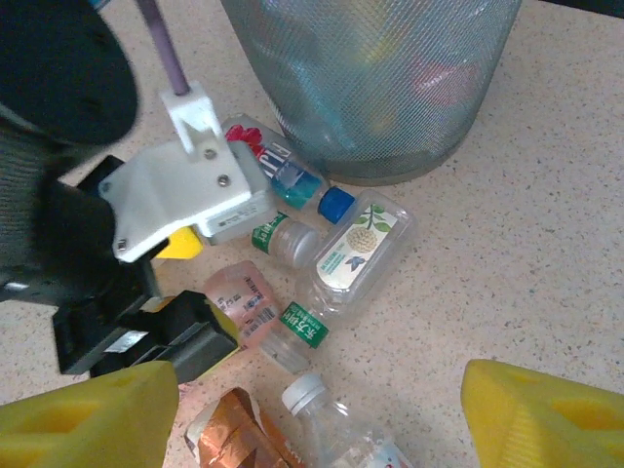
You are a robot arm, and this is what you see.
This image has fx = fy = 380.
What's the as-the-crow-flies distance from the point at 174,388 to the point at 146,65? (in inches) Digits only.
21.7

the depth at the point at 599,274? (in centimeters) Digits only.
31.9

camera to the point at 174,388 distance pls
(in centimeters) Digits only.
9.2

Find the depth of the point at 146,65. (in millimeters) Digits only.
527

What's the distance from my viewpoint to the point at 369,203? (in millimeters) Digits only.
320

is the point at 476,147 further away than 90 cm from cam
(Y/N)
N

